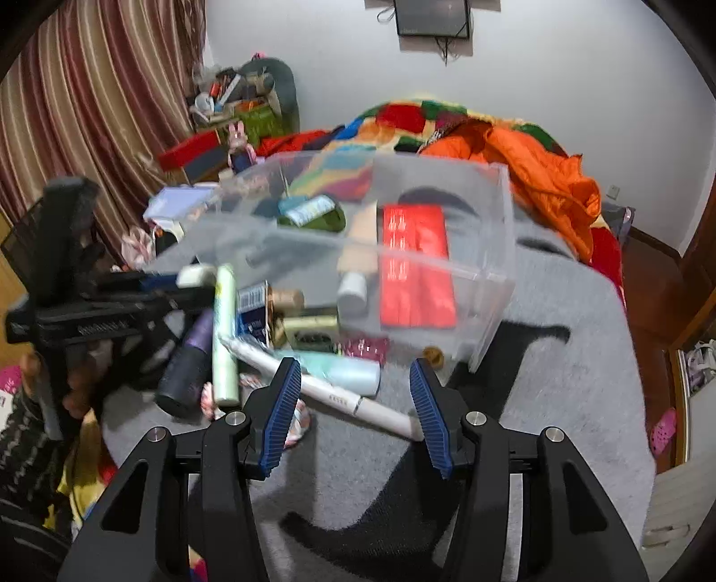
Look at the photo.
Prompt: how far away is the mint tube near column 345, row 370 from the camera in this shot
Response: ~153 mm

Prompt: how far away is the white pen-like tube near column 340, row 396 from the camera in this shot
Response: ~137 mm

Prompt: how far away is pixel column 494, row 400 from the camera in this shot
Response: ~140 mm

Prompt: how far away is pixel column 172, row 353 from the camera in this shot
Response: ~185 mm

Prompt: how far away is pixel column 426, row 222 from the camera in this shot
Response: ~230 mm

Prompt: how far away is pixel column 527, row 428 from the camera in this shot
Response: ~124 mm

